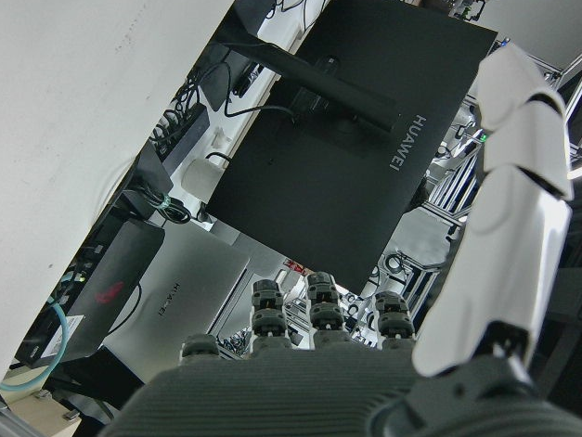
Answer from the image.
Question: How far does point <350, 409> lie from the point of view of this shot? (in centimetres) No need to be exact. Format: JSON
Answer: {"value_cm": 9}

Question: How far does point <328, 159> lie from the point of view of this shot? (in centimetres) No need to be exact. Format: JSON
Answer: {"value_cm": 75}

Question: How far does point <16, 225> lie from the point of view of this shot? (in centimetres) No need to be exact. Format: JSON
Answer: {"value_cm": 43}

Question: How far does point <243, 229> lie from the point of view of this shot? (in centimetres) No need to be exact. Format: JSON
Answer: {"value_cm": 76}

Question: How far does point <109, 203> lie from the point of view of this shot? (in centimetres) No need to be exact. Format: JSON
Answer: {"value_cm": 55}

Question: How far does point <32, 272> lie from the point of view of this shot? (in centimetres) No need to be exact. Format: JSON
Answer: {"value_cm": 49}

